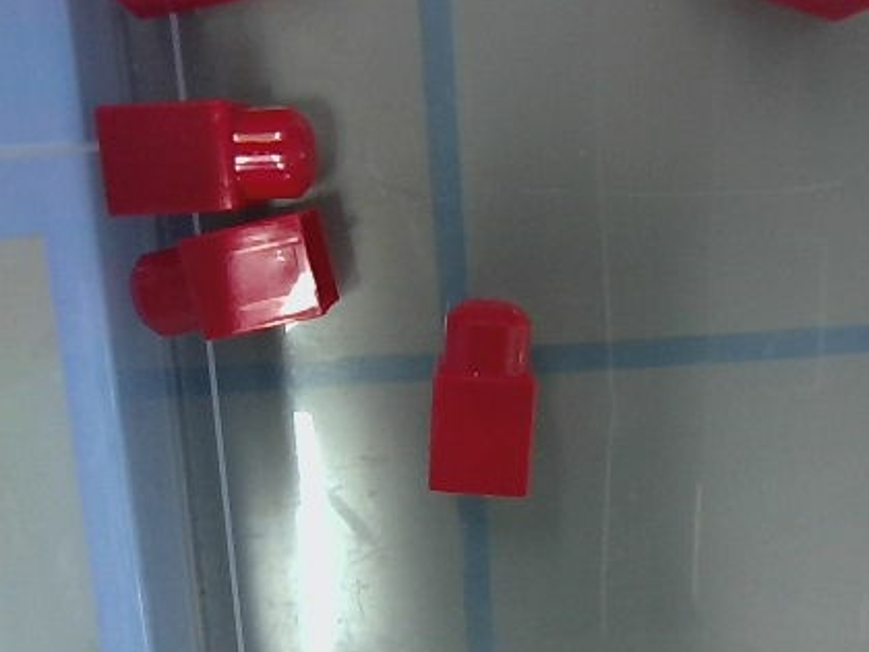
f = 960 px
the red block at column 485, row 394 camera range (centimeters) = 28.3
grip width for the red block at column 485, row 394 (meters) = 0.030
